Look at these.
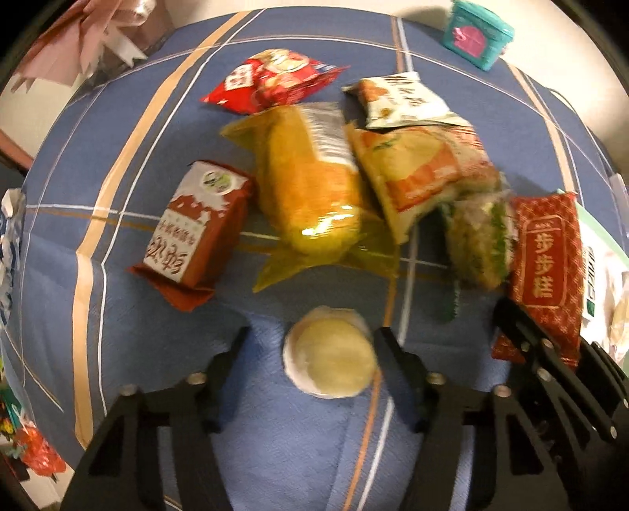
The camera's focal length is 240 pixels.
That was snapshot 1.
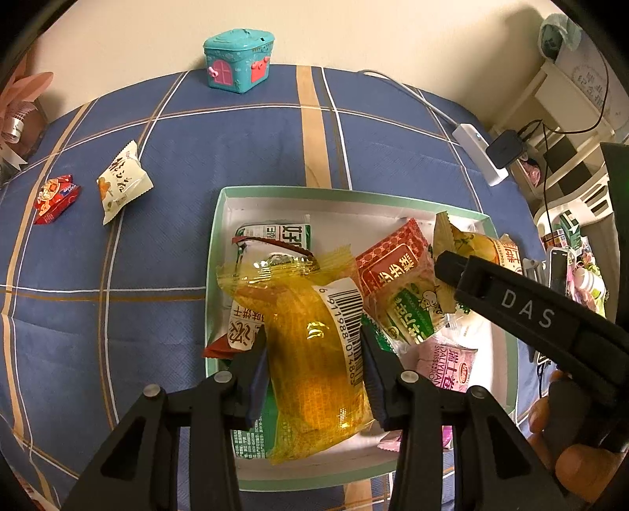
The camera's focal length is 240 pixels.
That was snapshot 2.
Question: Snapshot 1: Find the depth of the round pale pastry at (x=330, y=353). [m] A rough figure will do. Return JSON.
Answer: {"estimate_m": 0.09}

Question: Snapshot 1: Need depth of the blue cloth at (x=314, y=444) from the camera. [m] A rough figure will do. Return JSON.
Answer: {"estimate_m": 0.11}

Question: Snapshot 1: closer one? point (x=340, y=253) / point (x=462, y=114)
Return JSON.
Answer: {"estimate": "point (x=340, y=253)"}

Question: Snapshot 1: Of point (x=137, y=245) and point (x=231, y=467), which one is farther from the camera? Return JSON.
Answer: {"estimate": "point (x=137, y=245)"}

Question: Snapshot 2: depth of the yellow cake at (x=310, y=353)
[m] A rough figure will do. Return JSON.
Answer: {"estimate_m": 0.09}

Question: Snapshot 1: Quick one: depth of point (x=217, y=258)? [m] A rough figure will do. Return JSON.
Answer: {"estimate_m": 0.12}

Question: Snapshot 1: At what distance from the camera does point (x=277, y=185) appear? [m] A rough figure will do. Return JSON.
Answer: {"estimate_m": 0.09}

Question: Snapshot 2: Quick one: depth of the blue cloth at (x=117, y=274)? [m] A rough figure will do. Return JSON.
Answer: {"estimate_m": 0.17}

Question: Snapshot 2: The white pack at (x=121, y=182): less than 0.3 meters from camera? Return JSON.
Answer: {"estimate": true}

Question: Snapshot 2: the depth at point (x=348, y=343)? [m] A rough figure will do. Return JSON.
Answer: {"estimate_m": 0.09}

